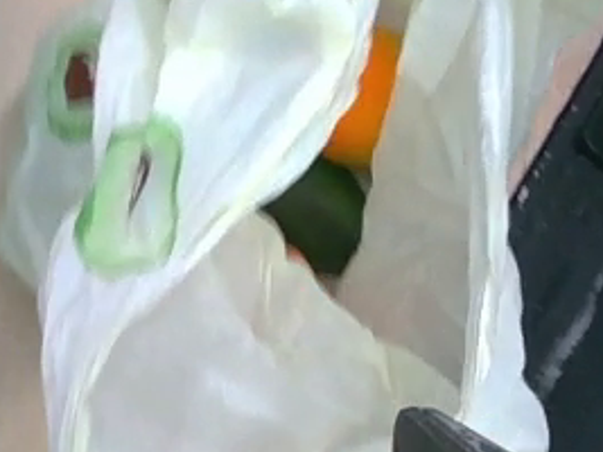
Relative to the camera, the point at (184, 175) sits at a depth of 24.0 centimetres.
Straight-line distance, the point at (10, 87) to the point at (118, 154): 21.7 centimetres.
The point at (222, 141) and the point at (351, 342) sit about 9.6 centimetres from each other.
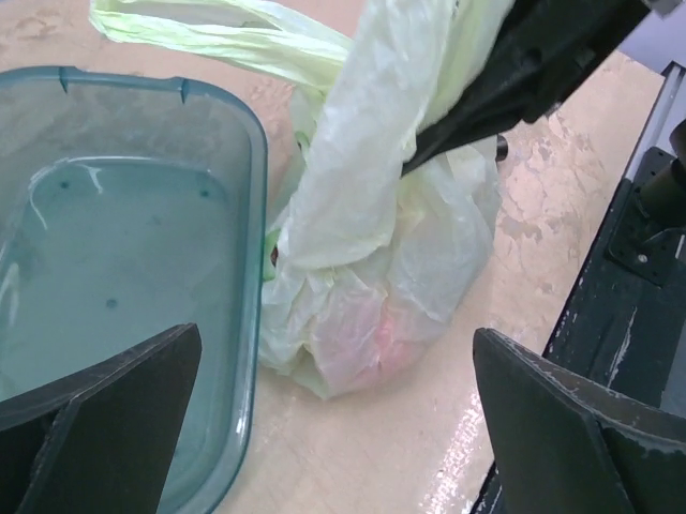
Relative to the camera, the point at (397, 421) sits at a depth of 38.4 centimetres.
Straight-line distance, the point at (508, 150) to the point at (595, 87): 20.4 centimetres.
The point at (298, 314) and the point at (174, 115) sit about 23.5 centimetres from each other.
